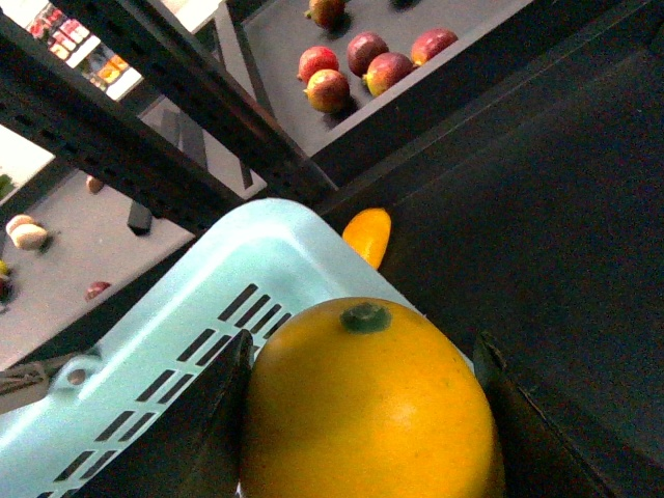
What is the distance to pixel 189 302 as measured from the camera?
0.191 m

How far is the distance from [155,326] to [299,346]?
13.1 cm

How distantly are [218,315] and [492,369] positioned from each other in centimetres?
15.2

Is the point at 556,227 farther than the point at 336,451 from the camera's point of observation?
Yes

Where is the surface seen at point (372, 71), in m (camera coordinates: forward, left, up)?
(0.679, -0.067, 0.302)

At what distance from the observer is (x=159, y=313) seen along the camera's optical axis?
18.8 cm

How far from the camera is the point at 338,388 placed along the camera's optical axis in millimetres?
72

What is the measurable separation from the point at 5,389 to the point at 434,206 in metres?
0.531

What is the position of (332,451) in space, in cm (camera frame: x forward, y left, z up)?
(6.8, 0.0, -3.3)

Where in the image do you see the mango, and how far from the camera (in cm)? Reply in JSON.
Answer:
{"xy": [363, 416], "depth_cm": 6.9}

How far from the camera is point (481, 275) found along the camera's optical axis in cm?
51.6

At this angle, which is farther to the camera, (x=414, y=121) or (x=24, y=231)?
(x=24, y=231)

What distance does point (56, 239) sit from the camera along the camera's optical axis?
121.8 cm

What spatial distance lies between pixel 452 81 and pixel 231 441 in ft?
2.121

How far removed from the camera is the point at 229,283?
0.648ft

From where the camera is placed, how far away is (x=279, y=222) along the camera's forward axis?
0.613ft

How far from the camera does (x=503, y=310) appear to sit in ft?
1.585

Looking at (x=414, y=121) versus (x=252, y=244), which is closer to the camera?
(x=252, y=244)
